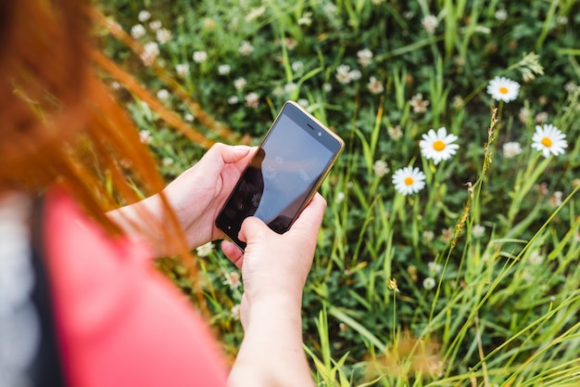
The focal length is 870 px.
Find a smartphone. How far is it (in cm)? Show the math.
Pixel: (281, 174)
Edges: (231, 238), (320, 123)
Span in pixels = sqrt((320 - 231)^2 + (238 - 123)^2) = 145 px
Physical span ≈ 14.1 cm
Distance = focal length * physical span / span in pixels = 870 * 14.1 / 145 = 84.6 cm
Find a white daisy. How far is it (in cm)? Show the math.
Pixel: (438, 145)
Edges: (420, 147), (458, 145)
Span in pixels = sqrt((458 - 420)^2 + (147 - 145)^2) = 38 px
Physical span ≈ 3.9 cm
Distance = focal length * physical span / span in pixels = 870 * 3.9 / 38 = 89.3 cm
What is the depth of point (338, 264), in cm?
94.2
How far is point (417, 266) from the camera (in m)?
0.934
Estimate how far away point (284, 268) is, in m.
0.731
